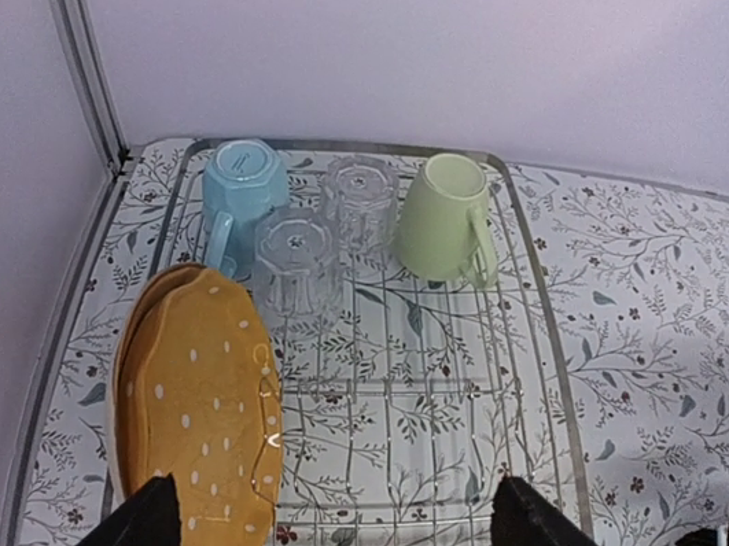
### What's the distance between the light blue mug seen at x=243, y=184 and point x=294, y=218? Tell me briefly.
~4.8 cm

### What's the distance between the pale green mug seen at x=449, y=218 and the upright yellow dotted plate seen at x=202, y=417? Tell me briefly.
~24.6 cm

### What's the distance between point x=315, y=84 and point x=320, y=461? Tell me briefly.
~41.5 cm

### What's the distance between point x=99, y=512 and point x=504, y=430? Tell me briefly.
~36.0 cm

### What's the distance between point x=621, y=316 and point x=242, y=8? Tell me briefly.
~54.2 cm

